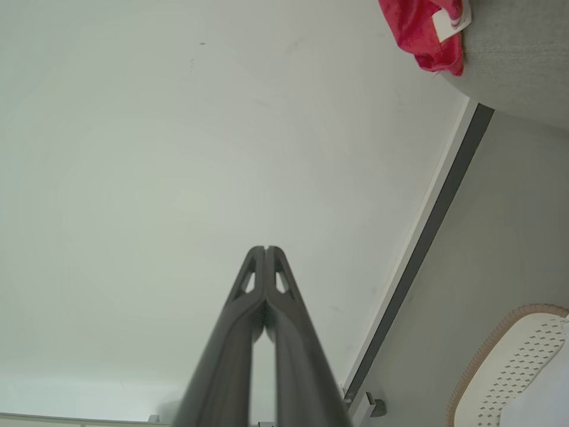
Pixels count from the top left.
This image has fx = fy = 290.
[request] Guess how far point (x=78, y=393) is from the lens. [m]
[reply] roughly 0.919 m
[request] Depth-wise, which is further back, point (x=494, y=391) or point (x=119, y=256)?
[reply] point (x=119, y=256)
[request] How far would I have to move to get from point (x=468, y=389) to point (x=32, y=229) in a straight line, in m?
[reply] roughly 0.931 m
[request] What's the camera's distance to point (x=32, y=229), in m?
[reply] roughly 0.634 m
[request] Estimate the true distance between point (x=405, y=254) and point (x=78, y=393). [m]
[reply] roughly 1.183 m
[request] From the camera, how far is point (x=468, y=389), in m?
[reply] roughly 0.431 m
